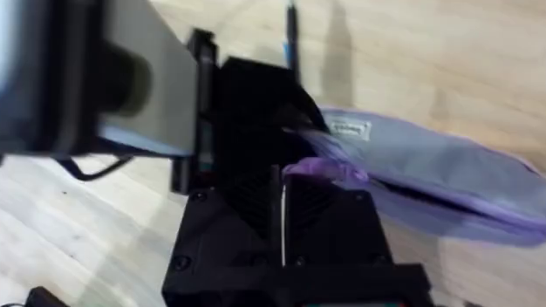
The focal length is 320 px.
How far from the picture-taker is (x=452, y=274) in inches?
11.81

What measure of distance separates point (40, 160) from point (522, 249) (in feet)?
1.96

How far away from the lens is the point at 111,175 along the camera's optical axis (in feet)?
1.40

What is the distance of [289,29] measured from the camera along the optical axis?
1.169 feet

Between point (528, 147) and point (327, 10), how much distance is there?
0.785 feet

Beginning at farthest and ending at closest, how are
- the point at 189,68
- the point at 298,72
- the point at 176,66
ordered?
the point at 298,72, the point at 189,68, the point at 176,66

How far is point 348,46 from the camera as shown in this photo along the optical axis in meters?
0.34

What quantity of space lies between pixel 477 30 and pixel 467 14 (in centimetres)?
2.0

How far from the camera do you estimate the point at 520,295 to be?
11.12 inches

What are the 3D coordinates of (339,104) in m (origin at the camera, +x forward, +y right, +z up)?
(0.341, 0.072, 0.053)

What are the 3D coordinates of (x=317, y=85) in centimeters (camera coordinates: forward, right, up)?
(35.0, 4.9, 7.6)

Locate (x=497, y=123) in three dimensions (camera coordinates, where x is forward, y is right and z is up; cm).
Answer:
(29.6, 21.0, 2.8)

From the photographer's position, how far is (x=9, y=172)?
1.594ft

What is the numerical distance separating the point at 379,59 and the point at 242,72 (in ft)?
0.59

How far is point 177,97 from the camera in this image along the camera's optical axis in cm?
15.3

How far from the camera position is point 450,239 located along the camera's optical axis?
0.30 m

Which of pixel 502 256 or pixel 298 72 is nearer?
pixel 502 256

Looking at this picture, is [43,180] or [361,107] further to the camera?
[43,180]

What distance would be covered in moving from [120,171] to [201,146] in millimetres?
286

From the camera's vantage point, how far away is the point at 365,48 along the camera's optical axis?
1.102ft

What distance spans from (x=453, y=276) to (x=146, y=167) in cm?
36.3

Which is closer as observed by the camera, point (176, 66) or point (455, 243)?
point (176, 66)

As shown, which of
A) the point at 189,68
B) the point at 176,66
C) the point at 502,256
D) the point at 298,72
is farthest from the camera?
the point at 298,72
